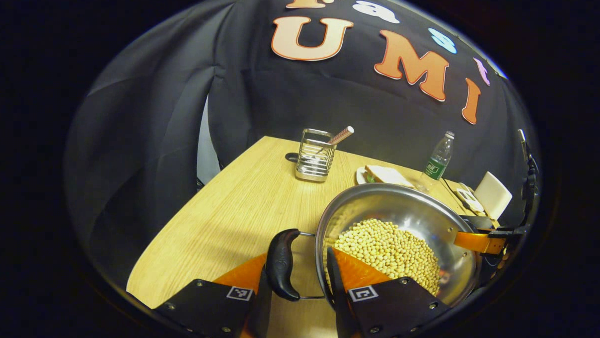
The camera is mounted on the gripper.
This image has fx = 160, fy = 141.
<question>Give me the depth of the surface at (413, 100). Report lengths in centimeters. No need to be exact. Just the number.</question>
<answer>45</answer>
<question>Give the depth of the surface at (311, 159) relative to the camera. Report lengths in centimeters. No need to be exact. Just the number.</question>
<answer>34</answer>
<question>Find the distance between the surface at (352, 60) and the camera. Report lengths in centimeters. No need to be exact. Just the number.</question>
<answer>44</answer>
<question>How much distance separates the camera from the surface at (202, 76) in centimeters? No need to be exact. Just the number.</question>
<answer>47</answer>
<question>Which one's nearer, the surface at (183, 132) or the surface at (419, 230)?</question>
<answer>surface at (419, 230)</answer>
